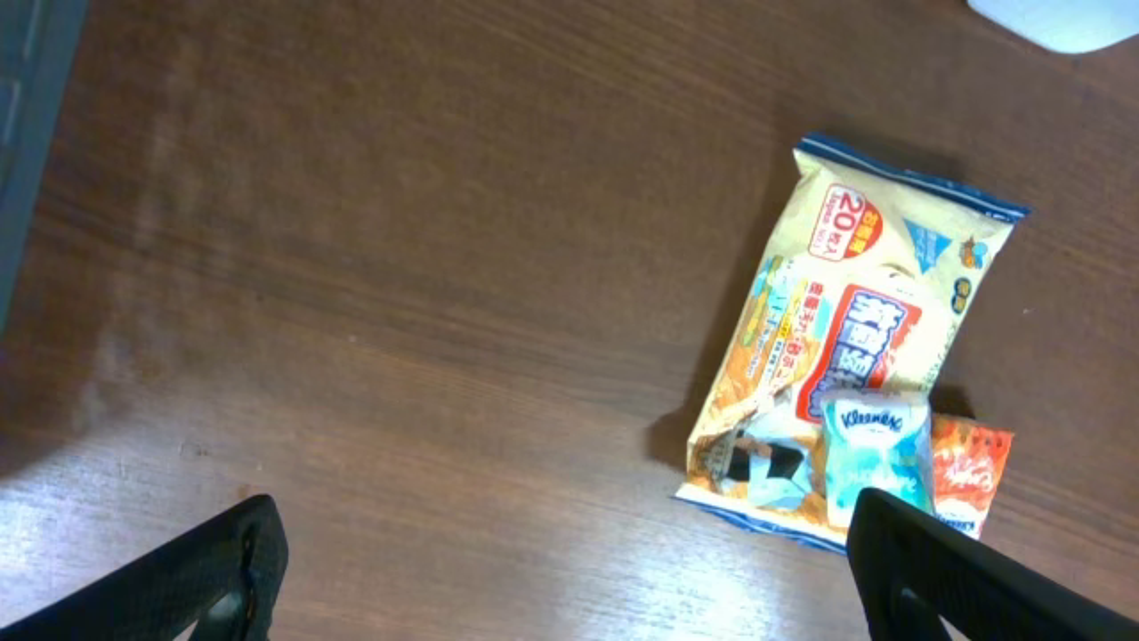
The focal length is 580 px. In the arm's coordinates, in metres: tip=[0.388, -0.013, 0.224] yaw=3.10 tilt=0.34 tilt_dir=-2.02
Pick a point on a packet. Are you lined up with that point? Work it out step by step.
Packet: pixel (887, 237)
Where the gripper would land: (511, 321)
Gap right in the picture ≈ 0.204 m
Gap up in the picture ≈ 0.050 m
Picture right, in the arm's axes = (cos(yaw), sin(yaw)) = (cos(3.10), sin(3.10)) = (-0.999, 0.042)
Picture up, in the arm's axes = (-sin(yaw), cos(yaw)) = (-0.042, -0.999)
Move = gap right · picture right + gap up · picture up = 0.204 · (-0.999, 0.042) + 0.050 · (-0.042, -0.999) = (-0.206, -0.041) m
Goal = tip + move = (0.388, -0.013) + (-0.206, -0.041) = (0.182, -0.054) m
Distance to move = √((-0.206)² + (-0.041)²) = 0.210 m
Lined up (within 0.02 m)? 0.210 ≥ 0.02, so no
